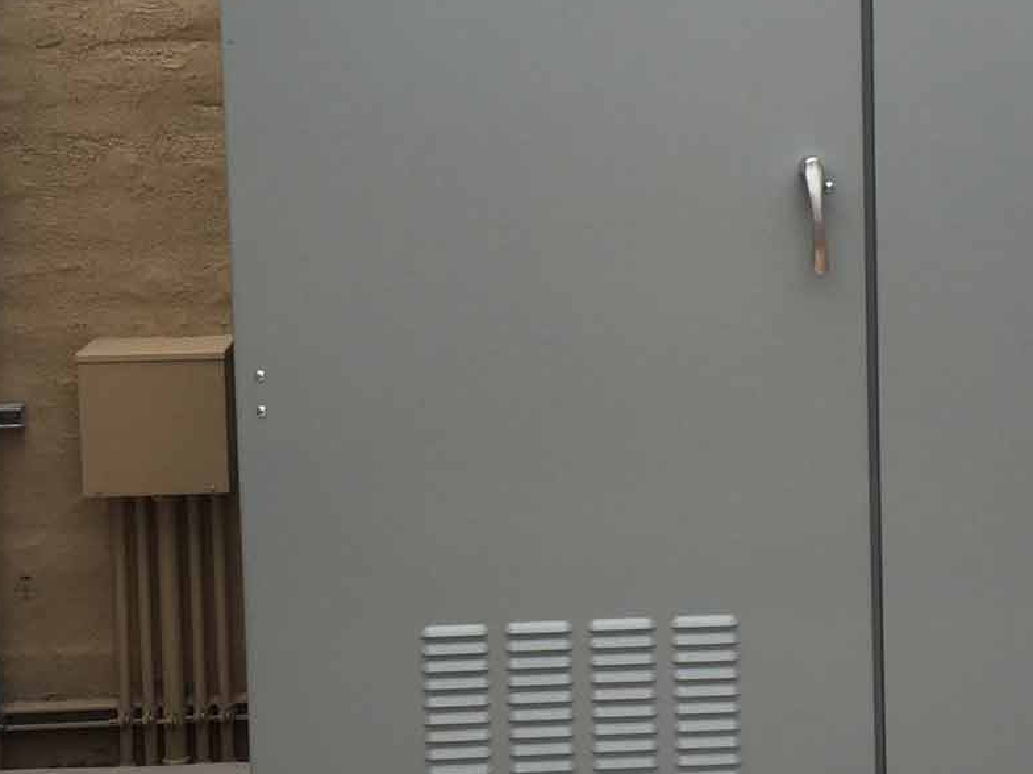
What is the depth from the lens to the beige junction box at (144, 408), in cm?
338.9
